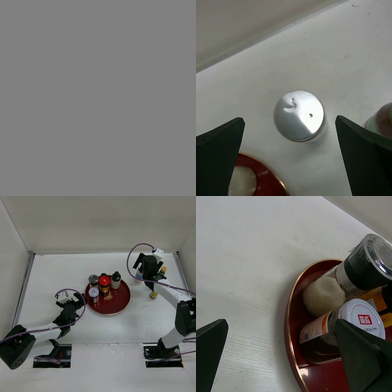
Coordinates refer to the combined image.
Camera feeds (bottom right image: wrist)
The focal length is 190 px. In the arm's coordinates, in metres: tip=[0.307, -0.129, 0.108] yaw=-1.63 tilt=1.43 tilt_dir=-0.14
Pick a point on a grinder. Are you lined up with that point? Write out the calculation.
Grinder: pixel (370, 262)
Spot straight below the gripper: (242, 351)
Offset right in the image: about 0.085 m
Offset up in the image: about 0.073 m
Image right, in the arm's axes = (cos(yaw), sin(yaw)) = (cos(-1.63), sin(-1.63)) = (-0.059, -0.998)
Image up, in the arm's axes = (-sin(yaw), cos(yaw)) = (0.998, -0.059)
Move = offset right * image right + offset up * image up = 0.085 * (-0.059, -0.998) + 0.073 * (0.998, -0.059) = (0.068, -0.089) m
Target = tip + move = (0.307, -0.129) + (0.068, -0.089) = (0.375, -0.218) m
Length of the move = sqrt(0.068^2 + (-0.089)^2) = 0.112 m
Lined up (within 0.02 m)? 0.112 >= 0.02, so no
